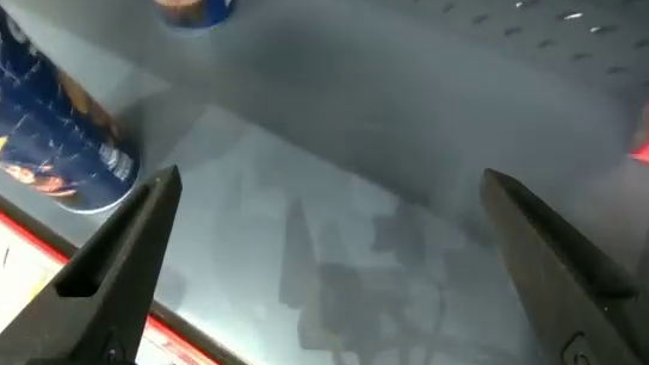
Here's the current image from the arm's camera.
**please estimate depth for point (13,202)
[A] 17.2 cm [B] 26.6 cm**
B

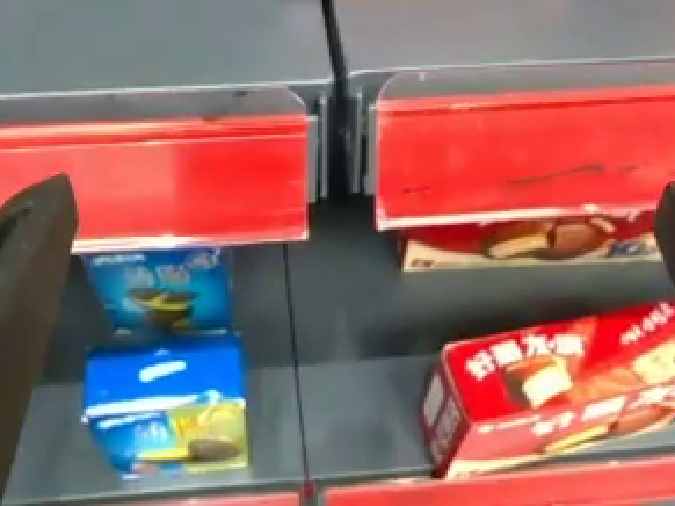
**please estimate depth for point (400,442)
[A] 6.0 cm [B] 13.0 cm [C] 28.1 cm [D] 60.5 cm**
D

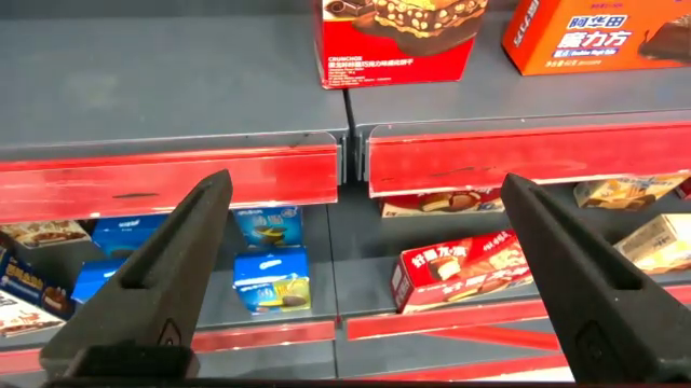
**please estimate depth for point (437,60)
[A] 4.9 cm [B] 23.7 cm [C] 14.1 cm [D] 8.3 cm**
B

